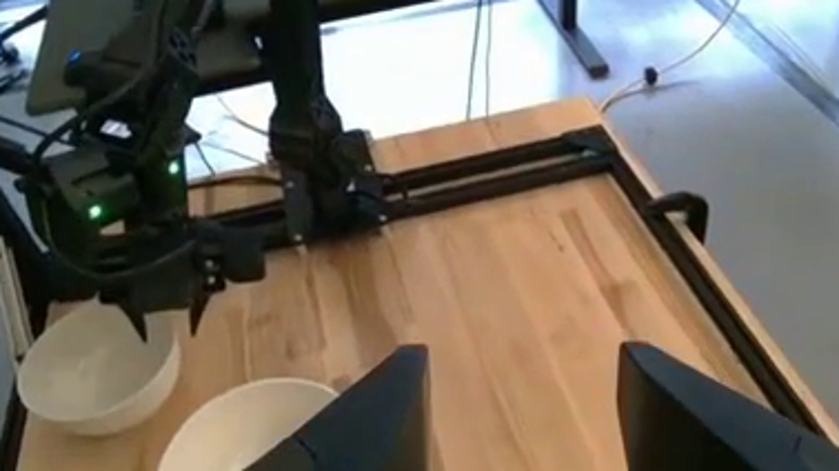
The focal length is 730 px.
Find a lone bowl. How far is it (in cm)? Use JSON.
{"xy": [96, 372], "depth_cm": 75.5}
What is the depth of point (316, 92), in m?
0.799
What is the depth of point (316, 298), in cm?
85.0
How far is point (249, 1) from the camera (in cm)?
122.4
